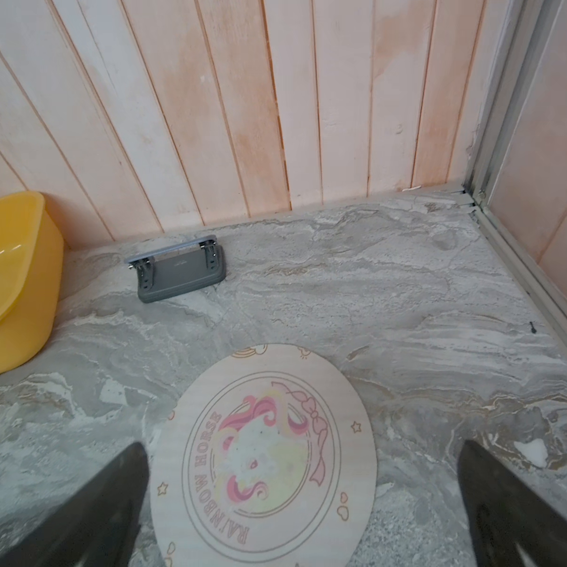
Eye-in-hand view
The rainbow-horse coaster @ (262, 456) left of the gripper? Yes
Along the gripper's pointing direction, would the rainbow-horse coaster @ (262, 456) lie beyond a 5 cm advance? Yes
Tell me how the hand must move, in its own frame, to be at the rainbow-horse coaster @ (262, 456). Left by 3.8 cm, down by 14.8 cm, forward by 10.9 cm
